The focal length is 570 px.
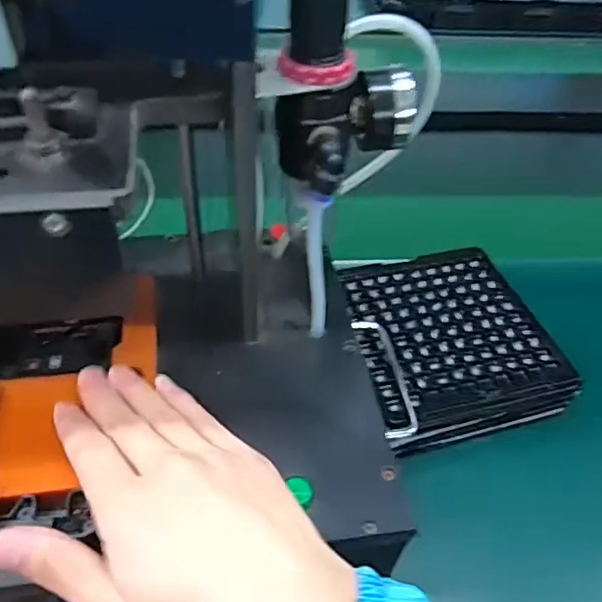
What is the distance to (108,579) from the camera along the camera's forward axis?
0.20 metres

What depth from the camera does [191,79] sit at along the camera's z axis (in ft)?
0.86

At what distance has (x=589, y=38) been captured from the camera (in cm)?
107.0

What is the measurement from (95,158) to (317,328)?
6.82 inches

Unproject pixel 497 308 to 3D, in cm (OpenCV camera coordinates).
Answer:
(16.3, 0.7, 47.8)

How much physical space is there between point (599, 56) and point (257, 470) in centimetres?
108.5

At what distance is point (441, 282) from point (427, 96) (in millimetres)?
185

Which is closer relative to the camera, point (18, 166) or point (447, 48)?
point (18, 166)

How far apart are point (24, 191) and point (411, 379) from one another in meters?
0.30

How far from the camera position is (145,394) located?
0.906 ft

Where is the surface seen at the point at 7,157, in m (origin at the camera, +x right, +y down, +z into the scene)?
(-0.102, -0.049, 0.203)

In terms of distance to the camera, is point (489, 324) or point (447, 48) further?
point (447, 48)

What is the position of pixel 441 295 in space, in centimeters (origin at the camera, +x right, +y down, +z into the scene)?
(11.9, -0.3, 48.5)

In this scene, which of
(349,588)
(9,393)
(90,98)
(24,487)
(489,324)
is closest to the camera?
(349,588)

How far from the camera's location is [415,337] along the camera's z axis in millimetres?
449

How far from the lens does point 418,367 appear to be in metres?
0.43

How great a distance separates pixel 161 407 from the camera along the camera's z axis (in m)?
0.27

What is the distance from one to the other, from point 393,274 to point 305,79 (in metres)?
0.26

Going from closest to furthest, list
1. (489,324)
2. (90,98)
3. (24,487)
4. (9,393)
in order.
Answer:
(90,98), (24,487), (9,393), (489,324)

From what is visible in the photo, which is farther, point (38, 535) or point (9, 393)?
point (9, 393)

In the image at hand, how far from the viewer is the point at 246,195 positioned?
0.27m

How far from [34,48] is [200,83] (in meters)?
0.07

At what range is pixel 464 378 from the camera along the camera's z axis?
0.42 meters
